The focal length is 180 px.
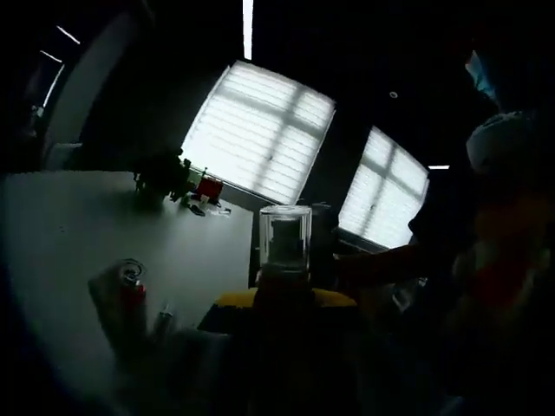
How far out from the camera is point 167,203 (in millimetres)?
981

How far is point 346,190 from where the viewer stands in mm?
2565

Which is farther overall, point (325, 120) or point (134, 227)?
point (325, 120)

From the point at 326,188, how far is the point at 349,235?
810mm

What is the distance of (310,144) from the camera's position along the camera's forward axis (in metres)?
2.49

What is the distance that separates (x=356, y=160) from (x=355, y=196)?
0.55 meters

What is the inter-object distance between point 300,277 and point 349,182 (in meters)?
2.69

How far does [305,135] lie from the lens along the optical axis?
8.091 feet

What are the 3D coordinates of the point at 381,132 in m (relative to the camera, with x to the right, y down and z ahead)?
(1.725, -1.273, 2.574)

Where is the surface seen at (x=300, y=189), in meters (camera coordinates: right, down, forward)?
(0.277, -0.246, 2.529)

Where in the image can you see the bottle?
[284,234]

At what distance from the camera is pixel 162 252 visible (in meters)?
0.50

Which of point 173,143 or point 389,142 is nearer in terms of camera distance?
point 173,143

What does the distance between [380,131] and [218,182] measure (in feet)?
8.75

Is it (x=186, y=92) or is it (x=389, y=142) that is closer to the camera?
(x=186, y=92)

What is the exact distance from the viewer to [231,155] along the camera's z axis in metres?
2.34

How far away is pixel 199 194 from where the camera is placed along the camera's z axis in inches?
55.56

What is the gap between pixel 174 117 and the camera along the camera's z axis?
204.7cm
